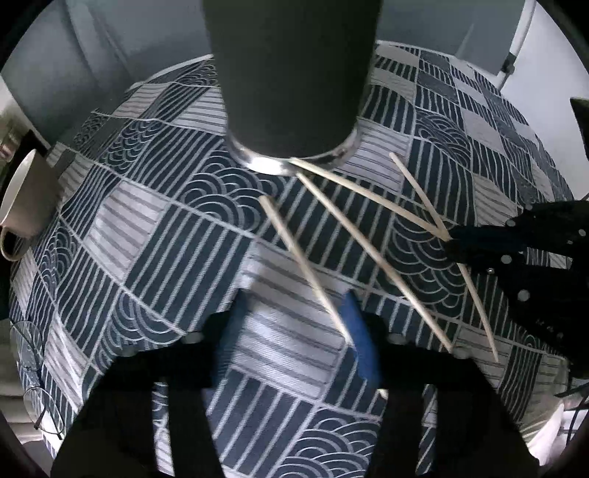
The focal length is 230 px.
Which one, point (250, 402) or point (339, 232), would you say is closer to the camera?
point (250, 402)

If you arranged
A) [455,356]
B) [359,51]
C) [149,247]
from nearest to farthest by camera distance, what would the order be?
1. [455,356]
2. [359,51]
3. [149,247]

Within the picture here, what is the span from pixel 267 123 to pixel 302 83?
3.7 cm

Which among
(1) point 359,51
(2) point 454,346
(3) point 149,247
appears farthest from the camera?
(3) point 149,247

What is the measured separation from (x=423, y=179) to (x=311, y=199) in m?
0.10

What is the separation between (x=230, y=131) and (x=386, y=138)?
0.14 meters

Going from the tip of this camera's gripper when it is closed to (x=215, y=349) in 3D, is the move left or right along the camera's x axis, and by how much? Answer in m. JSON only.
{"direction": "left", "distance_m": 0.029}

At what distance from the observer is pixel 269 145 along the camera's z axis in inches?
5.71

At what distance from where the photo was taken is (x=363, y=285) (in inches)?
5.15

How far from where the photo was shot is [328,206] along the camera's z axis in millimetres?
146

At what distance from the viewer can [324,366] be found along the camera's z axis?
113 mm

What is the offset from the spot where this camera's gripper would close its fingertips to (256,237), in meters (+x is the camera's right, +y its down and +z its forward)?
(-0.023, -0.036, 0.011)

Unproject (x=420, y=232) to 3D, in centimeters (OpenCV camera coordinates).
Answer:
(9.0, -0.5, 14.4)

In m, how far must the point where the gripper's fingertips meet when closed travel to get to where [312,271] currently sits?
0.02

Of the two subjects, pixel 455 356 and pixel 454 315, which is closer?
pixel 455 356

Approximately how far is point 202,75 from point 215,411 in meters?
0.36

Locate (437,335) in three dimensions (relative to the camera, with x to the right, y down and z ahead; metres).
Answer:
(0.093, 0.062, 0.115)

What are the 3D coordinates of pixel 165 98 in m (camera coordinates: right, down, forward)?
(-0.161, -0.177, 0.210)

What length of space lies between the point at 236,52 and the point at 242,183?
3.67 inches

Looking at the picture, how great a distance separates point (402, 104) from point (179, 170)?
9.49 inches

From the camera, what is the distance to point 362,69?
10.2cm

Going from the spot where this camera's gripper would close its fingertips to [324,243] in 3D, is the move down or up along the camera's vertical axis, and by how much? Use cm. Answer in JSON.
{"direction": "up", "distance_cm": 3.2}

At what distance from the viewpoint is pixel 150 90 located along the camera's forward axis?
22.5 centimetres

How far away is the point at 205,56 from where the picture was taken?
0.25 m

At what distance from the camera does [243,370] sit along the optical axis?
0.11m

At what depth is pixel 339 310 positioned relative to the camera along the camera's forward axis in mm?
125
